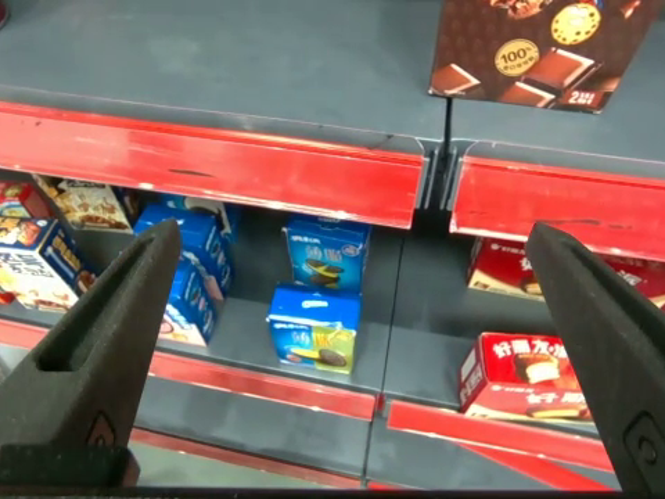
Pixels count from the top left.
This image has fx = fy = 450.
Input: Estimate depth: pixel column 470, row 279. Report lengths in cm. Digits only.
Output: 63.7
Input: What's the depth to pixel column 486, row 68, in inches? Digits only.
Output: 8.7
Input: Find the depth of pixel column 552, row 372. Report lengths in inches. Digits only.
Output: 18.2
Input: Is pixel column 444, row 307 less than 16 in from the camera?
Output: no
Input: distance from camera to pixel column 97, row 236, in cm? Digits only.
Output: 71.1
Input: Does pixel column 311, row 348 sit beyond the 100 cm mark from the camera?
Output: no
